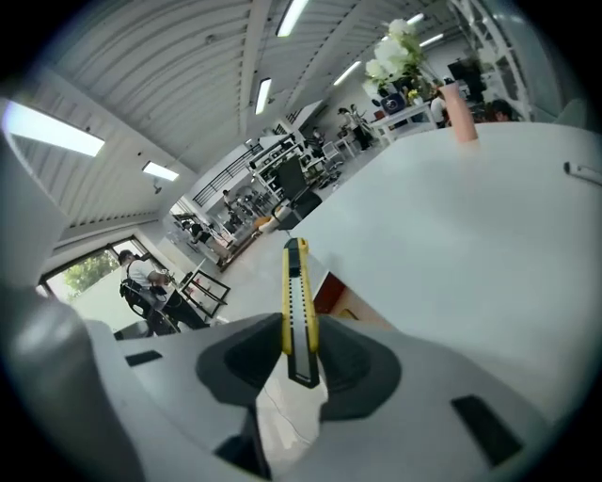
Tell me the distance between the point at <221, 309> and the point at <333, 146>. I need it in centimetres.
~550.7 centimetres

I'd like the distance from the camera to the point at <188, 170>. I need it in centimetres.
~299.6 centimetres

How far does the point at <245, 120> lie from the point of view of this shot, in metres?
~2.929 metres

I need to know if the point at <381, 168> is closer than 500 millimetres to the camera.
yep

